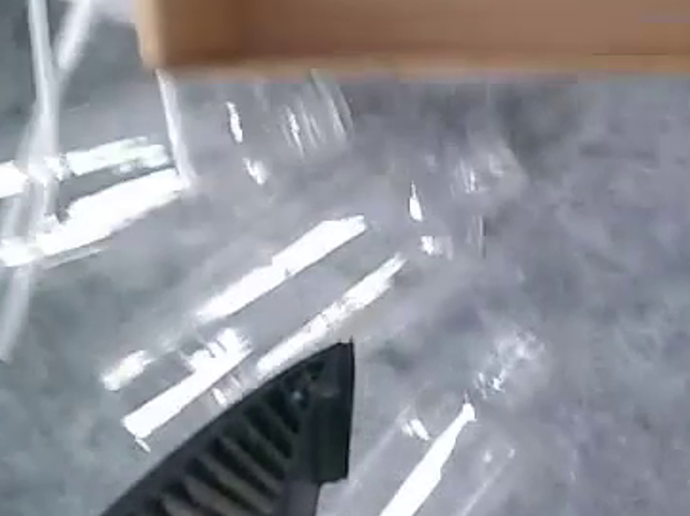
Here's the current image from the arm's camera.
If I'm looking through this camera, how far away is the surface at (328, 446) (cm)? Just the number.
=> 11.8
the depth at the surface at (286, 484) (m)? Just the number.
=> 0.103
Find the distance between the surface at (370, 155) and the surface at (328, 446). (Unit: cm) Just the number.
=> 12.7
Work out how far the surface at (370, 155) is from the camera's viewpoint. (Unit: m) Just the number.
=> 0.233
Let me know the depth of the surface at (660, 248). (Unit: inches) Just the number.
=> 8.9
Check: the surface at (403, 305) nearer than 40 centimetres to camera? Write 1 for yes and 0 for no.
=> 1
